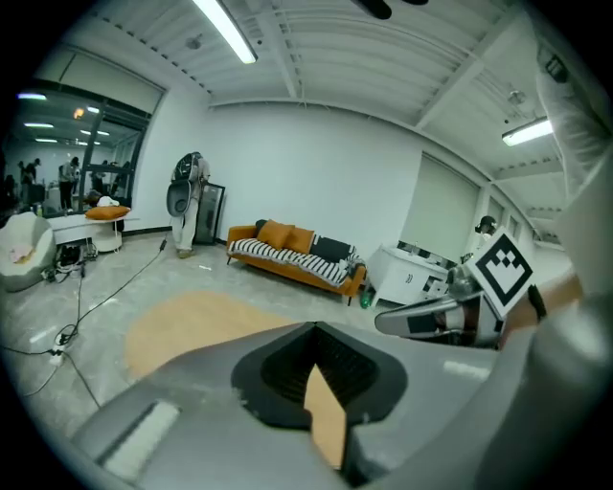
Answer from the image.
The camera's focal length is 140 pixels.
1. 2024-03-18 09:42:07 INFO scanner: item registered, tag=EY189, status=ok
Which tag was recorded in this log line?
EY189
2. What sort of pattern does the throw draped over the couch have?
It has black and white stripes.
3. In terms of depth, which comes first from the camera: pixel (384,325) or pixel (403,300)?
pixel (384,325)
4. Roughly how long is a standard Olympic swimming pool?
An Olympic swimming pool is 50 metres long.
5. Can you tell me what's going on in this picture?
A fisheye view over a grey gripper shows a bright room with a sofa against a white wall, a low cabinet, cables on the floor, a few people and a dark window on the left.
6. Is pixel (420,236) more remote from the camera than the white cabinet at (412,273)?
Yes
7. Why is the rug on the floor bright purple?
The rug isn't purple; it's a tan or light orange colour.
